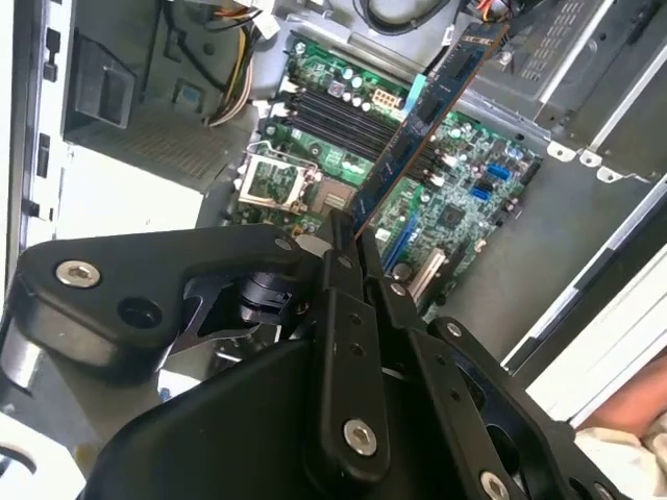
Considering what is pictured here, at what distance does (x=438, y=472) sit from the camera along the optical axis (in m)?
0.068

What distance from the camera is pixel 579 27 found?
8.46 inches

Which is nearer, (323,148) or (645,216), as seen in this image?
(645,216)

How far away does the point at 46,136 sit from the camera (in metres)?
0.220

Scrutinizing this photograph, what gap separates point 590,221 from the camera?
0.286m

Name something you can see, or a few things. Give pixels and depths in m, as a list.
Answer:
- green motherboard (459, 198): 0.393 m
- ram (426, 114): 0.144 m

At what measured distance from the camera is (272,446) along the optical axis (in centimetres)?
6.3

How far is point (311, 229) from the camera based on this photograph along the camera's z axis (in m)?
0.406

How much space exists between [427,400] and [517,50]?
28.1 centimetres

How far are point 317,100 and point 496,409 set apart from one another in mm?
304

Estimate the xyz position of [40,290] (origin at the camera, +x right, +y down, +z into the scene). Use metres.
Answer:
(-0.045, 0.006, 0.063)

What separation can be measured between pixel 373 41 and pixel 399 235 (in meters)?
0.177

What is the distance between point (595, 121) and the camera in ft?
1.096

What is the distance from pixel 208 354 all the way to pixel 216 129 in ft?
0.615

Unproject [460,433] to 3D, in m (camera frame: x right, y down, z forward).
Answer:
(0.022, 0.032, 0.070)

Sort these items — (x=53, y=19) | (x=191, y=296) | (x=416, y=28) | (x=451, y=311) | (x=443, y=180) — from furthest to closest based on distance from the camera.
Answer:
(x=451, y=311) → (x=443, y=180) → (x=416, y=28) → (x=53, y=19) → (x=191, y=296)

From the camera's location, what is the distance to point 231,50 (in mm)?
341

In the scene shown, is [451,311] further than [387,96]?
Yes
